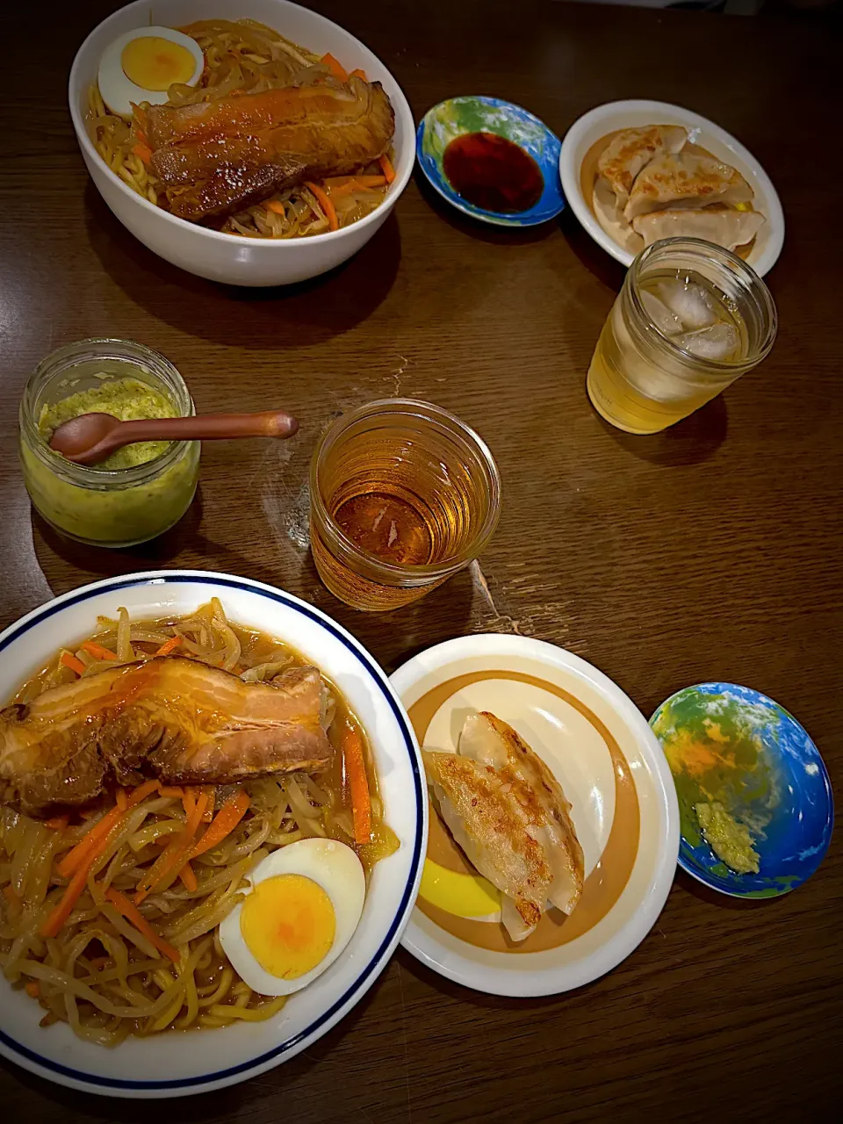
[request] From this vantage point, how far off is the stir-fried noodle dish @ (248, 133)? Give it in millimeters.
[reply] about 546 mm
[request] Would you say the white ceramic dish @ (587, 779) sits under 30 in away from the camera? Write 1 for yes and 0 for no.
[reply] 1
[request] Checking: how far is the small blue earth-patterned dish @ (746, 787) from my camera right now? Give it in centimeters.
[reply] about 52.9 cm
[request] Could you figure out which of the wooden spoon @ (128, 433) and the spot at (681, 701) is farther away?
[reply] the spot at (681, 701)
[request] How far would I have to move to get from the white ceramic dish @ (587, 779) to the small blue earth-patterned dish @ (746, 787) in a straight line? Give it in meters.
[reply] about 0.081 m
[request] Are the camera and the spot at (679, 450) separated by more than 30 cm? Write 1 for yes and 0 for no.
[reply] 1
